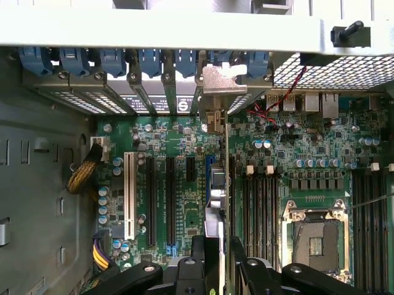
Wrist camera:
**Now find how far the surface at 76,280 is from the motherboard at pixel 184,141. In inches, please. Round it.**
6 in

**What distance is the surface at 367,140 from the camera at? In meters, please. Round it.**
0.27 m

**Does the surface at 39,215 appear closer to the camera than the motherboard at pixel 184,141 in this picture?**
yes

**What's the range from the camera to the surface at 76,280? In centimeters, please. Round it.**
21 cm

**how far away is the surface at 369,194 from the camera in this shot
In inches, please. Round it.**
10 in

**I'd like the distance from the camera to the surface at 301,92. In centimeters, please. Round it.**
23 cm

